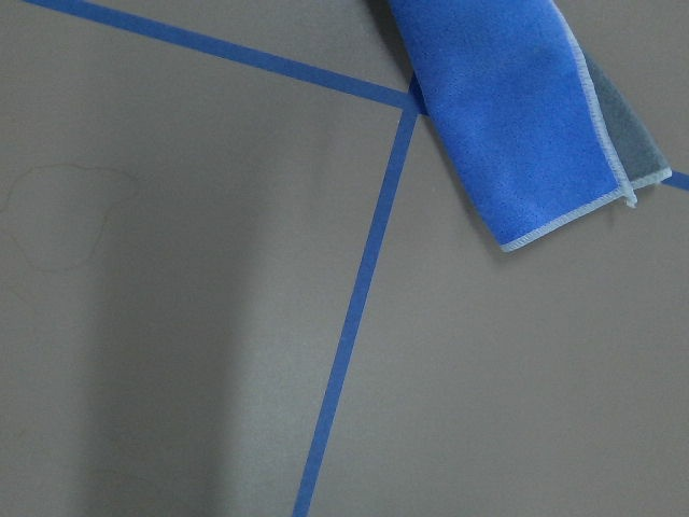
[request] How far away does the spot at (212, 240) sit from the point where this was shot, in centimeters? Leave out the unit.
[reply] 32
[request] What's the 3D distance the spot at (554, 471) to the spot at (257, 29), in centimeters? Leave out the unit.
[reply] 35
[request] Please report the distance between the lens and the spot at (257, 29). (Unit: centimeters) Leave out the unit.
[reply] 31
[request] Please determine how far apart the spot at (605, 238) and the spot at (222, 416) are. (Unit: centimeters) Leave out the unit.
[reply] 28
